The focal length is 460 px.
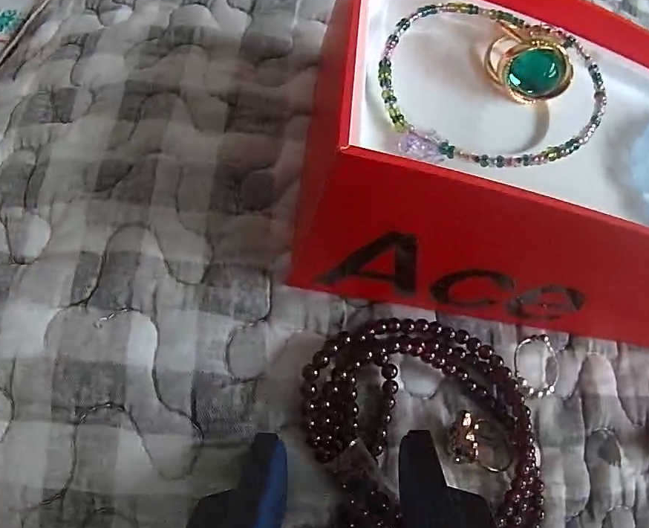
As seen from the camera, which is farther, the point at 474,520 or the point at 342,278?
the point at 342,278

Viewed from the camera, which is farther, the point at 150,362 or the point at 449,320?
the point at 449,320

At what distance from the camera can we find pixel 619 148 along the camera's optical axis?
0.495 feet

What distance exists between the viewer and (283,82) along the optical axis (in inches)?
6.98

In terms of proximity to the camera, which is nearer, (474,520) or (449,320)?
(474,520)

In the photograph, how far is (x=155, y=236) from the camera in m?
0.141

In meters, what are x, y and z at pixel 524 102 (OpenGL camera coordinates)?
(0.058, 0.048, -0.148)

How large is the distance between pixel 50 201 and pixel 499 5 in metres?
0.149

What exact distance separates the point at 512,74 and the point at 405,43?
3.2 centimetres

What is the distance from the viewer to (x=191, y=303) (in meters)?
0.134

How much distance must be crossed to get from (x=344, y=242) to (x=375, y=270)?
0.014 meters

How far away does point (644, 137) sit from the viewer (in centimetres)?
15.0

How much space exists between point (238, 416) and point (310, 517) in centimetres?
2.9

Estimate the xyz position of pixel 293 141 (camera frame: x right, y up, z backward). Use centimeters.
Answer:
(-1.0, 3.8, -16.7)

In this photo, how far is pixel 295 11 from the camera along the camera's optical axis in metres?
0.195

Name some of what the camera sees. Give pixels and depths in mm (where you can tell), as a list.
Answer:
- red box (495, 253): 120 mm
- green-stone gold ring (529, 76)
- thin beaded bracelet (399, 44)
- dark red bead necklace (391, 394)

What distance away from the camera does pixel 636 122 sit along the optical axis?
0.158m

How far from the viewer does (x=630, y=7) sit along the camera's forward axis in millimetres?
319
